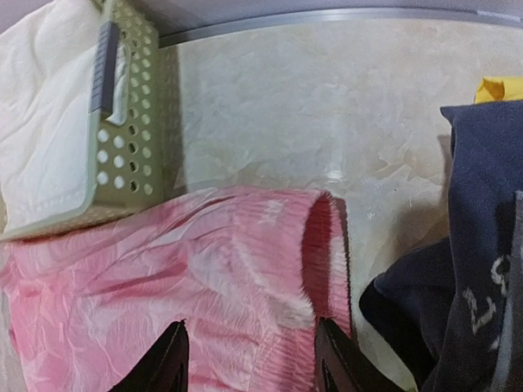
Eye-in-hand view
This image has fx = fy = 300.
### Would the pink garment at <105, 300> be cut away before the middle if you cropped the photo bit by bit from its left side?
yes

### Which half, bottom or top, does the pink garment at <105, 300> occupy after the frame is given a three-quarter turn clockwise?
bottom

